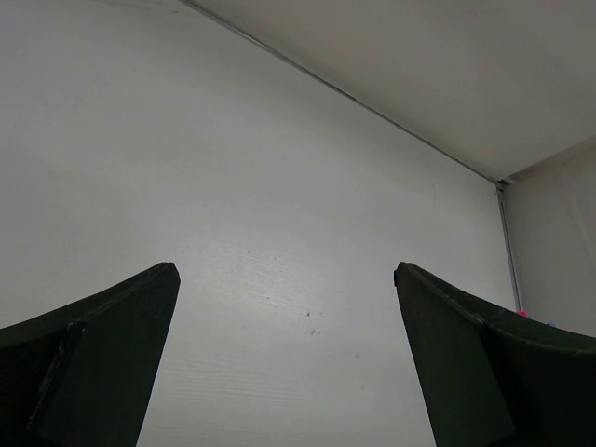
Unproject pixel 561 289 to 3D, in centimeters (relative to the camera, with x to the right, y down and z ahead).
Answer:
(62.7, 14.5, 86.8)

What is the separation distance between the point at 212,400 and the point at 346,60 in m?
0.655

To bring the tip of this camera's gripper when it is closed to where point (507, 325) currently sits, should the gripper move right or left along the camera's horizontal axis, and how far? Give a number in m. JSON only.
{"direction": "right", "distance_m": 0.053}

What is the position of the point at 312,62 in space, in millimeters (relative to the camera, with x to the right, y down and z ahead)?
(24, -341, 746)

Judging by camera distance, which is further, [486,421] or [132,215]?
[132,215]

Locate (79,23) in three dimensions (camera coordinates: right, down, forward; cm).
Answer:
(-32.1, -29.8, 52.3)

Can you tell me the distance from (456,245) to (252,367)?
53.9 centimetres

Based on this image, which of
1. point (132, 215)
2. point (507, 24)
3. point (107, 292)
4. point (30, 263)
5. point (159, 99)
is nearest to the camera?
point (107, 292)

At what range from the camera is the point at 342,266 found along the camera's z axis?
2.029 ft

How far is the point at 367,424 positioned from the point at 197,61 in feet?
2.092

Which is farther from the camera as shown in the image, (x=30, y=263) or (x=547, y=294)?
(x=547, y=294)

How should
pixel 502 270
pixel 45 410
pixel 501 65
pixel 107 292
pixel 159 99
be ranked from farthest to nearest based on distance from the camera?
1. pixel 502 270
2. pixel 501 65
3. pixel 159 99
4. pixel 107 292
5. pixel 45 410

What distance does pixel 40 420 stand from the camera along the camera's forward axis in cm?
7.3

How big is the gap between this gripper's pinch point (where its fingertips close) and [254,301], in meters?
0.382

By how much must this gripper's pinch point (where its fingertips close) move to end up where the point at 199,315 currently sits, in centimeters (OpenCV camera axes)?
(-12.5, 9.6, 32.2)

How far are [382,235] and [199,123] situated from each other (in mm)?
381

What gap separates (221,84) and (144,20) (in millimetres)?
151

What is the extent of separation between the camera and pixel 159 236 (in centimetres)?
48.0

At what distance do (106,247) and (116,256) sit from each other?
1.6 cm

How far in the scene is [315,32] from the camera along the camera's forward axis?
68.5 cm

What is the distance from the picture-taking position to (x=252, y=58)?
0.679m

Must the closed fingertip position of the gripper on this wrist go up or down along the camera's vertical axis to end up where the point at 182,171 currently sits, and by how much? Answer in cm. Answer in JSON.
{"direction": "up", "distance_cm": 9.9}

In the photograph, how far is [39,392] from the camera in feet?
0.236

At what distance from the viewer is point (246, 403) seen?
1.517 feet

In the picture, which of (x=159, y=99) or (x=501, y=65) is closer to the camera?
(x=159, y=99)

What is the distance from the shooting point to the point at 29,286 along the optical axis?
15.35 inches

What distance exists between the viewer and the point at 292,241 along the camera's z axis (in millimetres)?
584
